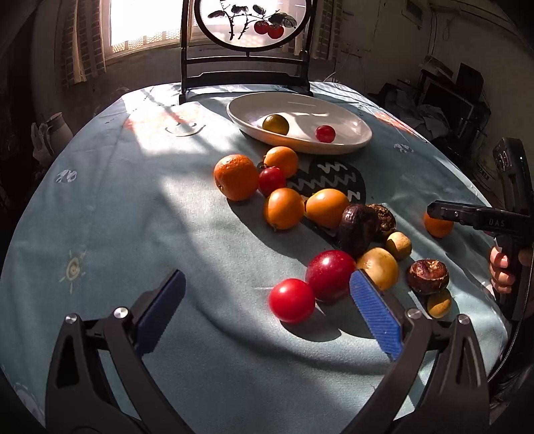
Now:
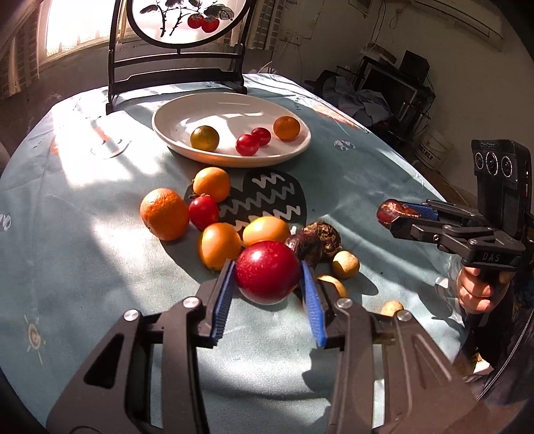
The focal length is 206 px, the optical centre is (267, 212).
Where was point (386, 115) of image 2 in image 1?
[446, 131]
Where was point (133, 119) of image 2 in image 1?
[207, 108]
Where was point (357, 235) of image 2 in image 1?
[411, 226]
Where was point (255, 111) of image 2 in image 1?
[321, 111]
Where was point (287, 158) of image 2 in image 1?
[350, 149]
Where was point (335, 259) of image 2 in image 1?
[390, 238]
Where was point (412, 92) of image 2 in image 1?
[469, 108]
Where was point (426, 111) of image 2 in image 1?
[482, 128]
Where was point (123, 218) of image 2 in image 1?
[195, 180]
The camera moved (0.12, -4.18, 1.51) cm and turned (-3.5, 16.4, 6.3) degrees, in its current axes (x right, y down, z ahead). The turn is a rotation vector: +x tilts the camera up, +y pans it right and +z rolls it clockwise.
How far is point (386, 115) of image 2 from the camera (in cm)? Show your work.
In image 1: (446, 131)
Lens distortion: too large to triangulate
Depth ~ 100.5 cm
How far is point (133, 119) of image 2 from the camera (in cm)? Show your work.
In image 1: (207, 108)
Lens distortion: too large to triangulate
Depth ~ 29.4 cm
